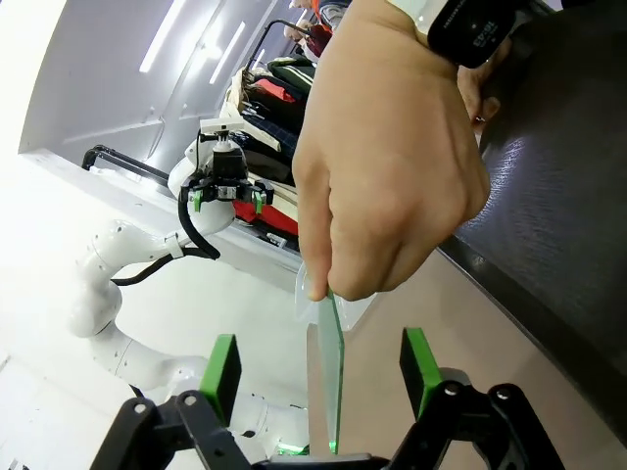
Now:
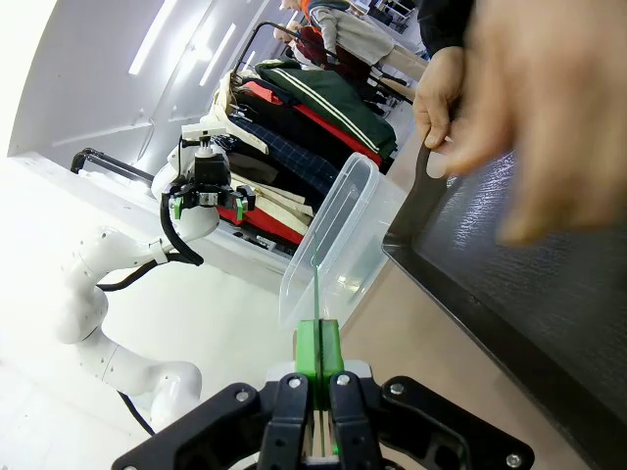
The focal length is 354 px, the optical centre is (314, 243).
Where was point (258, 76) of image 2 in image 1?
[270, 74]
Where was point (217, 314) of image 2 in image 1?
[228, 311]
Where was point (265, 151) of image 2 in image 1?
[278, 148]
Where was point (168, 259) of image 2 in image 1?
[183, 254]
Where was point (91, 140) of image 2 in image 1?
[102, 137]
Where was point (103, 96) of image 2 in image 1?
[113, 94]
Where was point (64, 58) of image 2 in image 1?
[74, 56]
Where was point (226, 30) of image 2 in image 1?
[236, 29]
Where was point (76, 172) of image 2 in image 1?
[88, 169]
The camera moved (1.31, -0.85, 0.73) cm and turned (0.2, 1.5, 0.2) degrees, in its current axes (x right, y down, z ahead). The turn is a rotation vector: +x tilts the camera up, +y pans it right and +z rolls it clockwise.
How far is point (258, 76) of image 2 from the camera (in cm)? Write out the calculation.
Same point in image 1: (270, 74)
Lens distortion: too large to triangulate
Depth ≈ 159.9 cm
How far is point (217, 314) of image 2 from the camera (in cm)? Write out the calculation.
Same point in image 1: (228, 311)
Lens distortion: small
With the camera's turn undone = (228, 311) rotated by (-0.2, -1.5, -0.2) degrees = (218, 313)
Parallax in x = 218 − 217 = 1 px, too small to triangulate
Depth ≈ 189.1 cm
